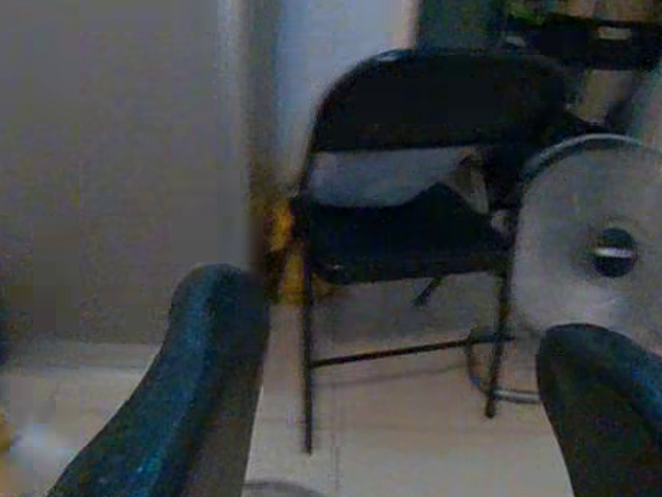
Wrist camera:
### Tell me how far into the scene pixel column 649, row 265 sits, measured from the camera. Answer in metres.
1.082 metres

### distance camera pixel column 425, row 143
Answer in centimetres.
87.4 centimetres

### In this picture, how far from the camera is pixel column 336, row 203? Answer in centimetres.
103.3 centimetres

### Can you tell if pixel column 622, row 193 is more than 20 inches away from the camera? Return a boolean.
True

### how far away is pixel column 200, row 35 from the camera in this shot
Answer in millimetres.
855 millimetres

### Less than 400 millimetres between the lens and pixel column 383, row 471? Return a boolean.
False

